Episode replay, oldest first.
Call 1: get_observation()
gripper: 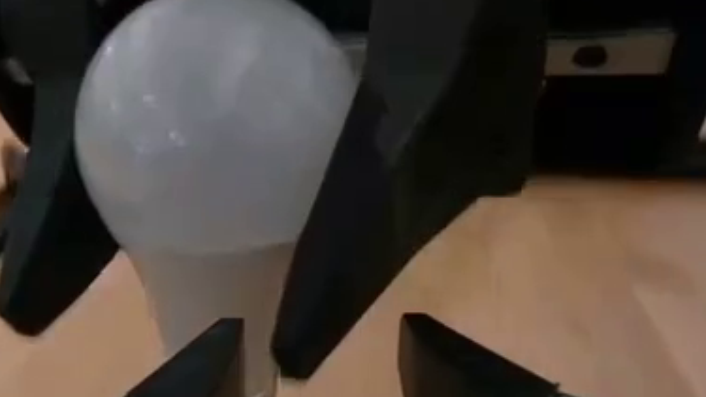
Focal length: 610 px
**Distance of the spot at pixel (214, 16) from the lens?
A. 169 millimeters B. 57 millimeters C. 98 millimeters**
C

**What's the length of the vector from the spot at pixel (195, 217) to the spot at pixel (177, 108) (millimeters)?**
17 millimeters.

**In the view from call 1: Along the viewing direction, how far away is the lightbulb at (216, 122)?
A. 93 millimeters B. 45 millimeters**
A

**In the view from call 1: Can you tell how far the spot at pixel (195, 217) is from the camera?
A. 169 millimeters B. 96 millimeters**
B

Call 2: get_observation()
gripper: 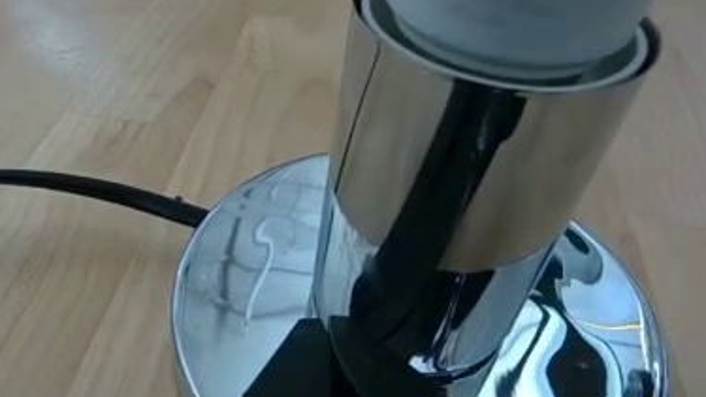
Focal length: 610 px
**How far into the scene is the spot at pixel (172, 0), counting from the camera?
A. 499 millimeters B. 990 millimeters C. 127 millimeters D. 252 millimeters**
D

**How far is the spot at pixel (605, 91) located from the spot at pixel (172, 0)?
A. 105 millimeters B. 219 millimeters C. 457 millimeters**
B

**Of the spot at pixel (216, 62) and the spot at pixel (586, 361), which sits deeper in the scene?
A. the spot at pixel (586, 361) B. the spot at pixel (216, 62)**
B

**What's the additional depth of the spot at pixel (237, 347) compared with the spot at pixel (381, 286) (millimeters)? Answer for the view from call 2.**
25 millimeters.

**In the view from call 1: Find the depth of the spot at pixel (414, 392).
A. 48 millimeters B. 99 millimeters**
B

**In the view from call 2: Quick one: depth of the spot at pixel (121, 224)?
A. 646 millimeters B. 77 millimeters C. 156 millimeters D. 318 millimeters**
C

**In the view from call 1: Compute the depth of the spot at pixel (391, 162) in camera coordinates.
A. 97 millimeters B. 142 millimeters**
A

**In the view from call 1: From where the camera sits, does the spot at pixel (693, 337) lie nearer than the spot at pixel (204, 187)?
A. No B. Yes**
A

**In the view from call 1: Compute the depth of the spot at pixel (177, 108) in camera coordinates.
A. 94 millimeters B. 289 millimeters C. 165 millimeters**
A

